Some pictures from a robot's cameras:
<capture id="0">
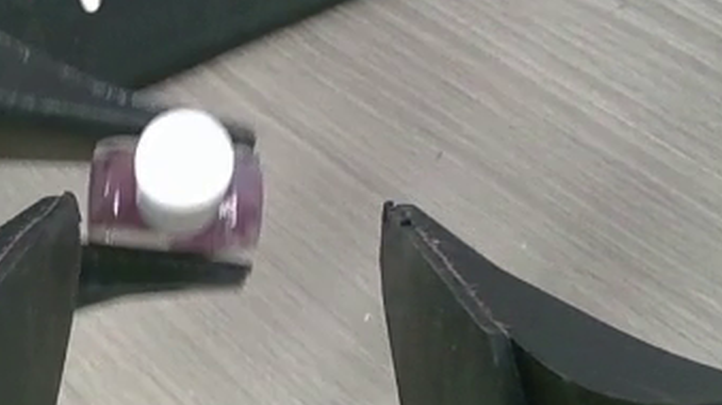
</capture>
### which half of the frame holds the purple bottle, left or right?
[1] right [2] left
2

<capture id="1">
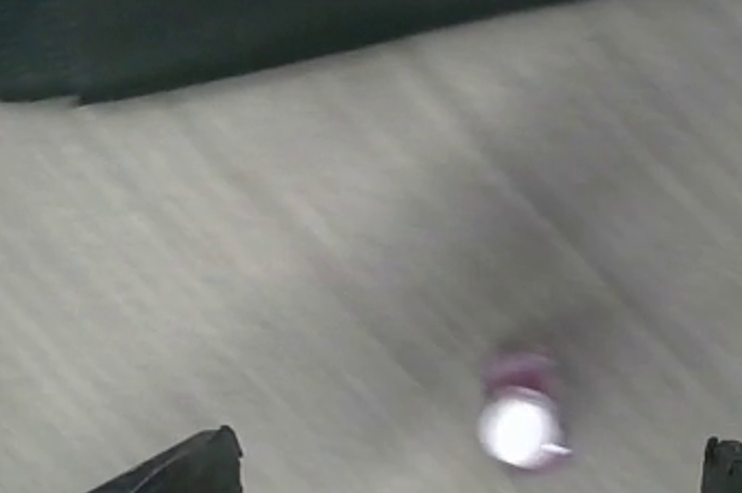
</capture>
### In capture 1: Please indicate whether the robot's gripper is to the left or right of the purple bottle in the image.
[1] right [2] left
2

